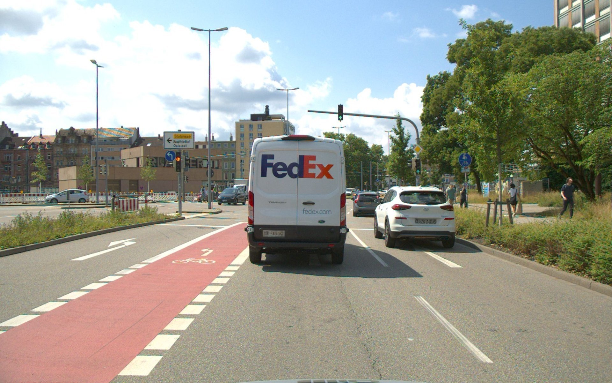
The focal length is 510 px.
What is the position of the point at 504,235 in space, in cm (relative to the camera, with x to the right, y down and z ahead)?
(496, 114, 1322)

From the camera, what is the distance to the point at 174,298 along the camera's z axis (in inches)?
284

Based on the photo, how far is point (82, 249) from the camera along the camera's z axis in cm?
1264

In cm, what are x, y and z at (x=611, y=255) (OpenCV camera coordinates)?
(478, 102, 819)

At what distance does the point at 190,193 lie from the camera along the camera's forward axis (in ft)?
212

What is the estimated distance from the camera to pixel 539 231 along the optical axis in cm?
1114

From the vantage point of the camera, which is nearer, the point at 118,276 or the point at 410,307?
the point at 410,307

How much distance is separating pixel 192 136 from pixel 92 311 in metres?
23.3

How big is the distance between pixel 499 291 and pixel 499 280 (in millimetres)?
1118

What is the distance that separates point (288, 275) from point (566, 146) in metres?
24.3

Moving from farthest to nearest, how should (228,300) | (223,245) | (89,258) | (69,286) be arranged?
(223,245), (89,258), (69,286), (228,300)

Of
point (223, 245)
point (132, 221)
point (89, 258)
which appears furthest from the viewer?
point (132, 221)

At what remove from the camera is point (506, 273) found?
982 centimetres

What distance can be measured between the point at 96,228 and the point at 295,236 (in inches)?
382

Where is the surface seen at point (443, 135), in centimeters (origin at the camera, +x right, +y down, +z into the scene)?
(1605, -607, 6230)

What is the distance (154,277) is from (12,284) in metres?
2.16

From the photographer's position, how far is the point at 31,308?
6490mm

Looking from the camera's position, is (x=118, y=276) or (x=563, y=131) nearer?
(x=118, y=276)

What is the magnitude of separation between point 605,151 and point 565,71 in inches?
192

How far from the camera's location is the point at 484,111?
15534mm

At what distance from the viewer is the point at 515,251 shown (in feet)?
40.1

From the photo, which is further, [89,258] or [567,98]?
[567,98]

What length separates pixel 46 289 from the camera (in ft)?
25.3
